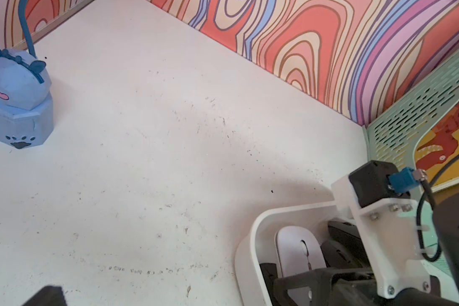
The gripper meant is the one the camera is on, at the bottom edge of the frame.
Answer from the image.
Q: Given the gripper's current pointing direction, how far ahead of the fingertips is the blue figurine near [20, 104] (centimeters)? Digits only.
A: 20.1
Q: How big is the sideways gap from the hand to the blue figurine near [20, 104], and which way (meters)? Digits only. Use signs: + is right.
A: -0.172
